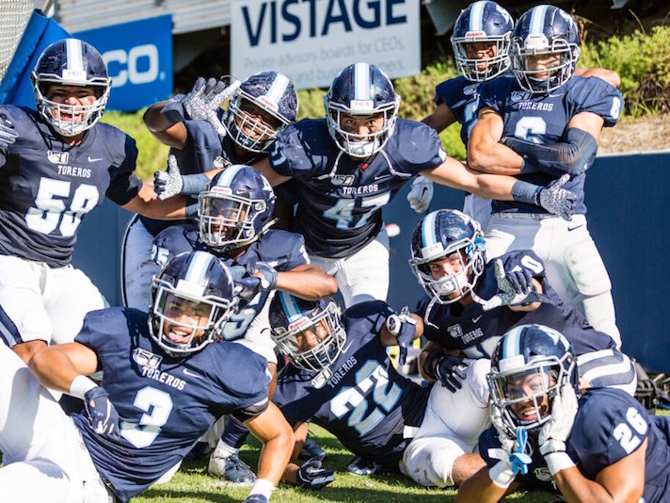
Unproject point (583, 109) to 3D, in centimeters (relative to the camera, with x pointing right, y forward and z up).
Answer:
(131, 1041, 75)

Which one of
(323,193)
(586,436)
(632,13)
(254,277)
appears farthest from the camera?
(632,13)

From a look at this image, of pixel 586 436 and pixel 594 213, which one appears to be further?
pixel 594 213

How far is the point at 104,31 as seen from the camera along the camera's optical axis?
29.5 metres

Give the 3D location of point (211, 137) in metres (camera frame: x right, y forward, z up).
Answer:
(-0.65, 10.32, 0.59)

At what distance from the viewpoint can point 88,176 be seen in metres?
9.66

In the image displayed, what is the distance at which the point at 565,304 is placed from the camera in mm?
9069

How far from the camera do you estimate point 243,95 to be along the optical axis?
10.0 meters

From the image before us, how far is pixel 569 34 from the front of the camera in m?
10.3

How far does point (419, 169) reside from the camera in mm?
9839

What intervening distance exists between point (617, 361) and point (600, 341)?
14 cm

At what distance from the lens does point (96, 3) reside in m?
30.5

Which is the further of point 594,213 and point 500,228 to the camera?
point 594,213

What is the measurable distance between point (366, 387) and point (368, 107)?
131 centimetres

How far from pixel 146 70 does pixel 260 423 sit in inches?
812

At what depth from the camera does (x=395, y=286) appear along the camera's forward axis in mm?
16347

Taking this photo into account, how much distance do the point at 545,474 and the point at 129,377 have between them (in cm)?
159

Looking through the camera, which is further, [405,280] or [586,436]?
[405,280]

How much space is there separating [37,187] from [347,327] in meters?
1.64

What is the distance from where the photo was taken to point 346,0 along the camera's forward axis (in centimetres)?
2364

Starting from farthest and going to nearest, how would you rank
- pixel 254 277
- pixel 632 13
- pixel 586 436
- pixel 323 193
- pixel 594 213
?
pixel 632 13 → pixel 594 213 → pixel 323 193 → pixel 254 277 → pixel 586 436

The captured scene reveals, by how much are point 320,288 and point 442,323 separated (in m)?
0.65

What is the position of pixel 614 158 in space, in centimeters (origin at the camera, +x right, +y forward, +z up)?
(197, 1397, 66)
